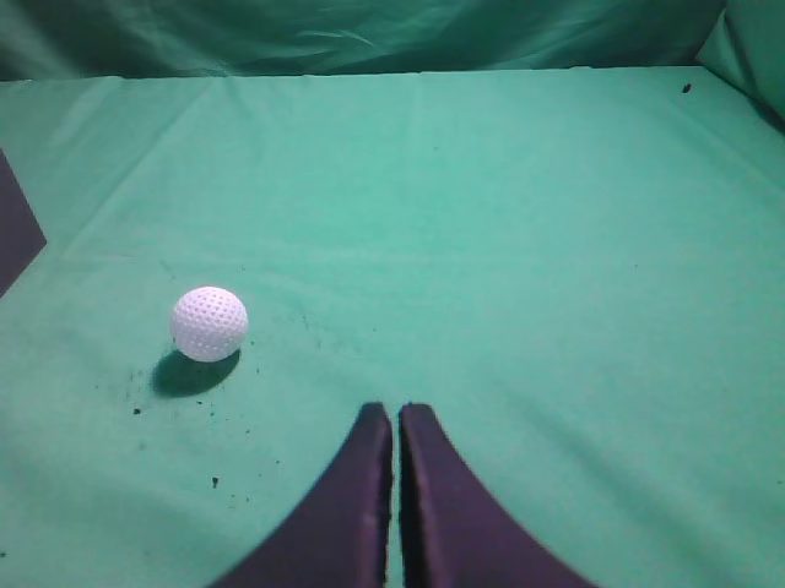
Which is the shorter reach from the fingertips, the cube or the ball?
the ball
